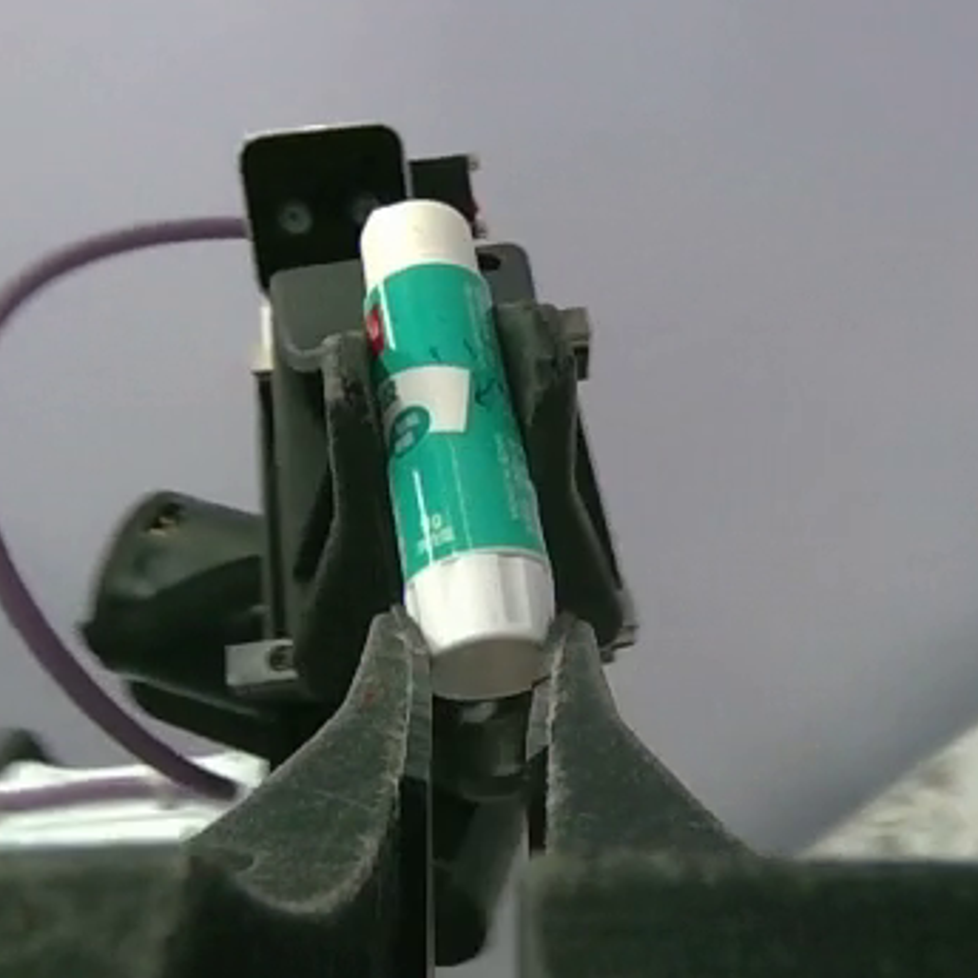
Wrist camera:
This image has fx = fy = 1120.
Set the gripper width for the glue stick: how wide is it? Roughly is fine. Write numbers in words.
Two centimetres
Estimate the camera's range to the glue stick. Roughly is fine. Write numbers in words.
Fourteen centimetres
